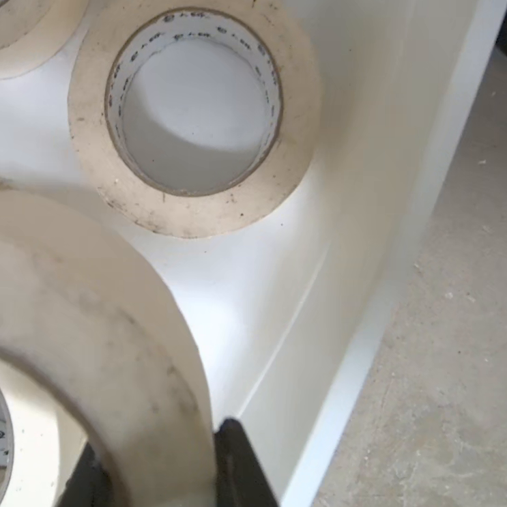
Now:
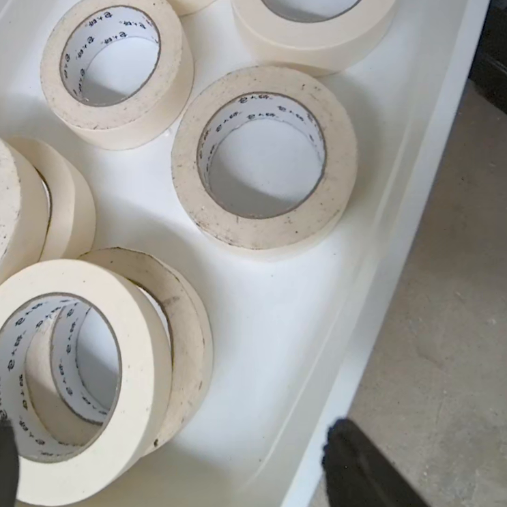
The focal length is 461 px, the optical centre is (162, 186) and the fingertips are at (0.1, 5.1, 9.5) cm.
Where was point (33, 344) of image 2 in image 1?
out of view
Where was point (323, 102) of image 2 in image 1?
[281, 27]
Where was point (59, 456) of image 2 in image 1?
out of view
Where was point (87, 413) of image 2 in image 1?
out of view
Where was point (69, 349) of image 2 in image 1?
out of view
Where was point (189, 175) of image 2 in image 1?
[95, 134]
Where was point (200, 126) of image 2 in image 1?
[108, 59]
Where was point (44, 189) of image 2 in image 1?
out of view
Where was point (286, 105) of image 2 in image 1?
[229, 27]
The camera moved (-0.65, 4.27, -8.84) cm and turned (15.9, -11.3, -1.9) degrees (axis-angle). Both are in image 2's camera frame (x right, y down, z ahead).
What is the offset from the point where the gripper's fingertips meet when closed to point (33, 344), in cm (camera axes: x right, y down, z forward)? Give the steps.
Same point in image 1: out of view, so can't triangulate
Depth ≈ 29.3 cm
Right of the camera ≈ -8.3 cm
Down from the camera ≈ 9.4 cm
Offset = (right, down, depth) − fingertips = (-8.3, 9.4, 29.3) − (0.1, 5.1, 9.5) = (-8.4, 4.3, 19.8) cm
Between the fingers? no
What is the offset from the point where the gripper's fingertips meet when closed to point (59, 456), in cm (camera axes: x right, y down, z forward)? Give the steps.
Same point in image 1: out of view, so can't triangulate
Depth ≈ 24.5 cm
Right of the camera ≈ -5.5 cm
Down from the camera ≈ 13.4 cm
Offset = (right, down, depth) − fingertips = (-5.5, 13.4, 24.5) − (0.1, 5.1, 9.5) = (-5.6, 8.3, 15.0) cm
Between the fingers? no
